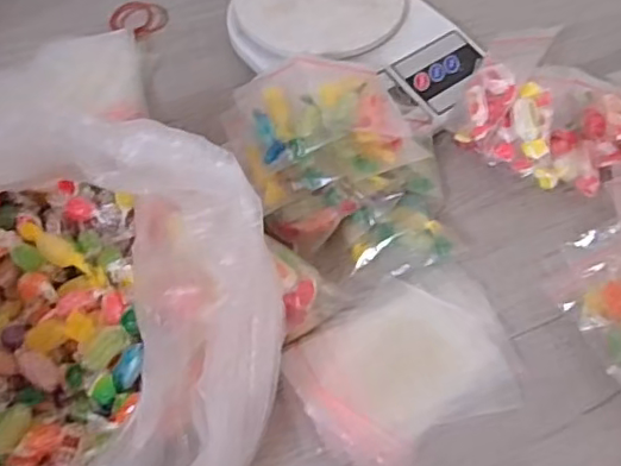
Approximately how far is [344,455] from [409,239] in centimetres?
13.1

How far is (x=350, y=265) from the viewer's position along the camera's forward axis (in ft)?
1.424

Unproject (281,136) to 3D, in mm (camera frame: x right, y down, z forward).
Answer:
(-17, -60, 411)

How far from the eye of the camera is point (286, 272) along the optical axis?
0.394 m

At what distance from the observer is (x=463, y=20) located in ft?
1.877

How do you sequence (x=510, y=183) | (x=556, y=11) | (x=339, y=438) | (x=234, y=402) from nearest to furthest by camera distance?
(x=234, y=402) < (x=339, y=438) < (x=510, y=183) < (x=556, y=11)

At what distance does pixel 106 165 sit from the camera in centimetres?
36.3

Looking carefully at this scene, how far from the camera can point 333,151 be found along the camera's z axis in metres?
0.412

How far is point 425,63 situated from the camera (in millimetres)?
509

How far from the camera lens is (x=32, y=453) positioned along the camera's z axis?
0.353 metres

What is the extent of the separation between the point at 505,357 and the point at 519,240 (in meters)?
0.079

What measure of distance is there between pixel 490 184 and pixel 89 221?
0.863 feet

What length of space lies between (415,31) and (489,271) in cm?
20.8

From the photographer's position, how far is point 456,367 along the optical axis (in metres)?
0.396

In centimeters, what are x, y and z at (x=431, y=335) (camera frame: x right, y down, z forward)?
(7.0, 5.6, 40.6)

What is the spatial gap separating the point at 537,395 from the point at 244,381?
16.4cm

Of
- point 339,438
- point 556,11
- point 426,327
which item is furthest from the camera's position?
point 556,11

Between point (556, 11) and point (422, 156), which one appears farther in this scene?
point (556, 11)

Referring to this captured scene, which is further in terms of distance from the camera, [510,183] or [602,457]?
[510,183]

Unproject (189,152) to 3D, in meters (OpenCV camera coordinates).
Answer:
(-0.061, -0.042, 0.348)

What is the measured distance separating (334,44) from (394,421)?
10.60 inches

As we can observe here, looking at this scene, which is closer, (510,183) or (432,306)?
(432,306)

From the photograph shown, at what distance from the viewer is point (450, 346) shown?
0.403 m
